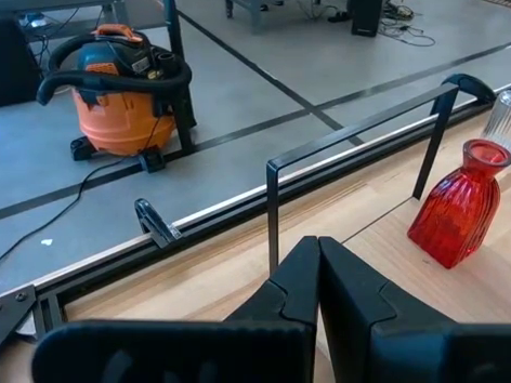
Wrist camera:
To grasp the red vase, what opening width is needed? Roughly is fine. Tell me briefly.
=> About 5 cm, judging by the image.
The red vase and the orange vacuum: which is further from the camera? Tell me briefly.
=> The orange vacuum is farther.
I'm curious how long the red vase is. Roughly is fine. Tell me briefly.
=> Approximately 12 cm.
